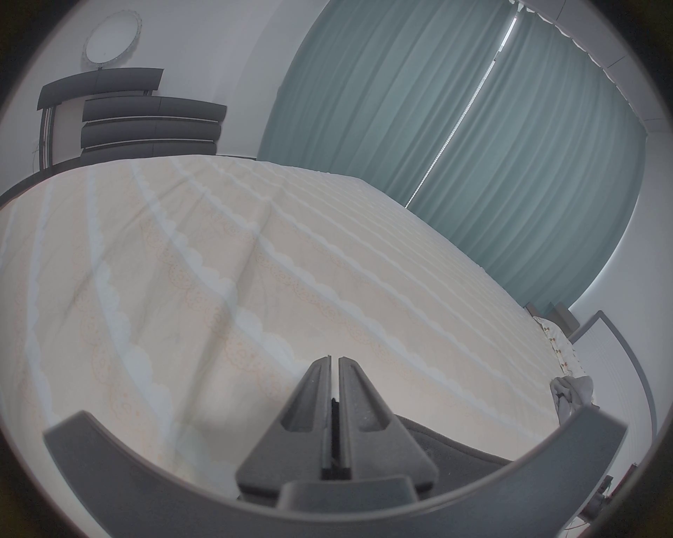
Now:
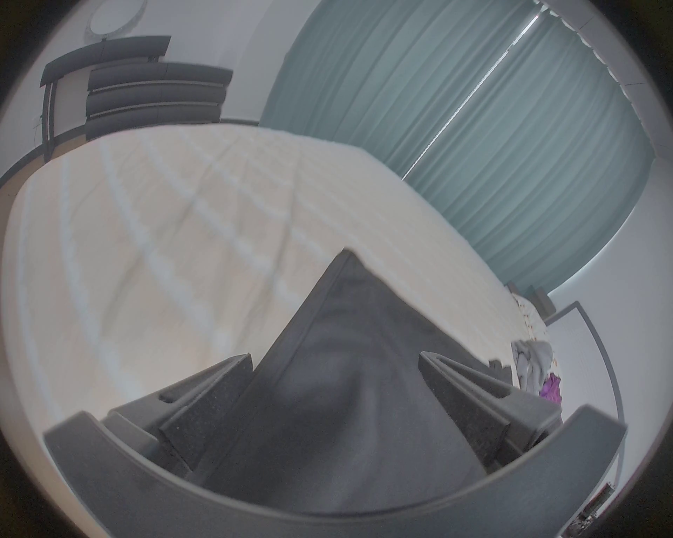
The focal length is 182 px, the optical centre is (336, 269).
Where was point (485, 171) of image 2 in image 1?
[491, 187]
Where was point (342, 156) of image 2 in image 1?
[338, 185]
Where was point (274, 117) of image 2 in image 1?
[270, 153]
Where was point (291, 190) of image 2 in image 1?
[255, 236]
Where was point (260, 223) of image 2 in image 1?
[182, 309]
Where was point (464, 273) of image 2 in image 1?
[494, 312]
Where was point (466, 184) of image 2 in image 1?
[473, 204]
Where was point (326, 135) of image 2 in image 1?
[323, 167]
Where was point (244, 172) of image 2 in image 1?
[188, 214]
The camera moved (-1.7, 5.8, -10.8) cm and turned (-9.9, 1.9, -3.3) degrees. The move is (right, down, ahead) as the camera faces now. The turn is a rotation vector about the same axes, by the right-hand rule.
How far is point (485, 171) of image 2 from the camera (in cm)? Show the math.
Match in image 1: (491, 187)
Lens distortion: too large to triangulate
Depth by eye ≈ 96.5 cm
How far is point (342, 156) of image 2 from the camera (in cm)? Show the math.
Match in image 1: (338, 185)
Lens distortion: too large to triangulate
Depth by eye ≈ 64.9 cm
